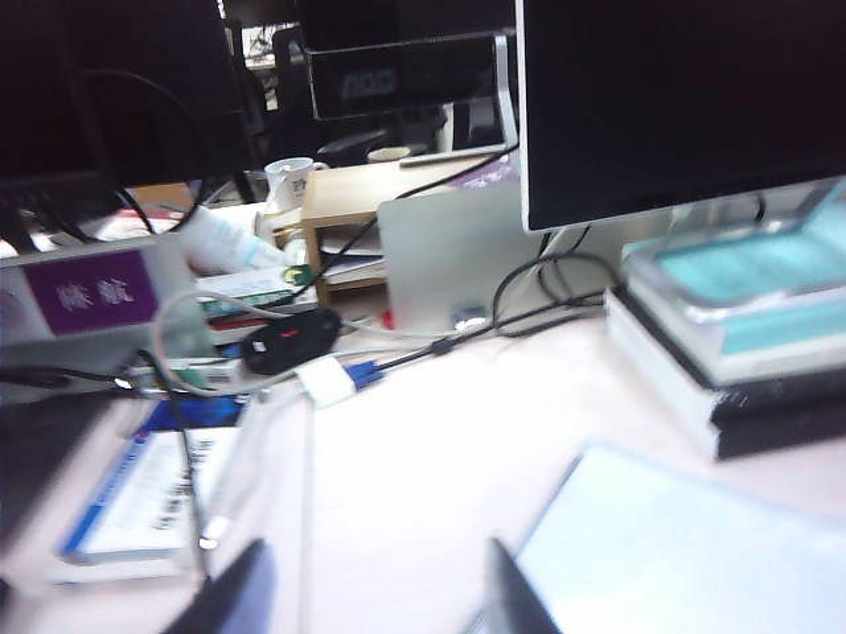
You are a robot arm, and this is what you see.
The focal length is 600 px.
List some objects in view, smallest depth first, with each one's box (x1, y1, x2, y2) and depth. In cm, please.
1. black computer monitor: [517, 0, 846, 230]; 42.8 cm
2. blue and white book: [58, 399, 242, 565]; 44.8 cm
3. teal plastic box: [624, 181, 846, 355]; 50.4 cm
4. purple name plate: [25, 251, 159, 335]; 57.7 cm
5. black computer monitor: [58, 0, 258, 186]; 59.4 cm
6. black computer mouse: [241, 308, 341, 375]; 61.7 cm
7. white plastic bottle: [177, 206, 288, 275]; 68.0 cm
8. black computer monitor: [296, 0, 514, 119]; 68.5 cm
9. white mug: [264, 157, 328, 213]; 91.7 cm

